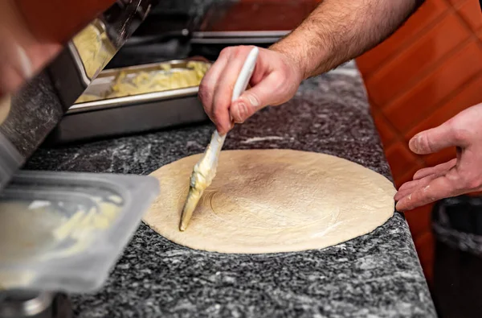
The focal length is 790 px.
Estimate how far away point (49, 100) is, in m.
0.730
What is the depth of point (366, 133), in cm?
114.2
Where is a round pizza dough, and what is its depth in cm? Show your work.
Pixel: (271, 203)
Edge pixels: (149, 210), (392, 198)
Size in the image = sqrt((392 - 149)^2 + (210 - 198)^2) = 243 px
Real size: about 28.8 cm
Depth = focal length * real size / size in the image = 790 * 28.8 / 243 = 93.6 cm
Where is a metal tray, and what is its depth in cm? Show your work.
Pixel: (129, 108)
Edge pixels: (49, 135), (197, 93)
Size in the image = sqrt((197 - 49)^2 + (135 - 93)^2) = 154 px
Real size: about 21.1 cm
Depth = focal length * real size / size in the image = 790 * 21.1 / 154 = 108.2 cm
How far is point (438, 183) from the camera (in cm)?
89.6
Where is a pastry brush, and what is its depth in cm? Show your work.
Pixel: (213, 150)
Edge pixels: (179, 229), (256, 47)
Size in the image = sqrt((256 - 179)^2 + (229 - 47)^2) = 198 px
Real size: about 22.0 cm
Depth = focal length * real size / size in the image = 790 * 22.0 / 198 = 87.8 cm
